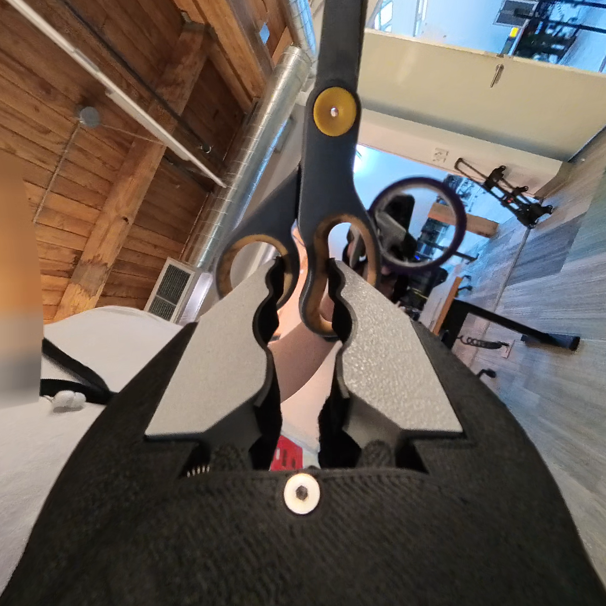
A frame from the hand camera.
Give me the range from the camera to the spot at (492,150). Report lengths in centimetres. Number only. 257.0
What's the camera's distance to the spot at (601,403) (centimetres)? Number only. 125.8
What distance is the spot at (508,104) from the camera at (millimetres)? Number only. 2331
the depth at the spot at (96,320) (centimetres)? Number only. 32.1
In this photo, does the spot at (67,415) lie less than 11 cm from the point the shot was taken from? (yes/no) no
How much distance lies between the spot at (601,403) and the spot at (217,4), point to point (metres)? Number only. 3.444
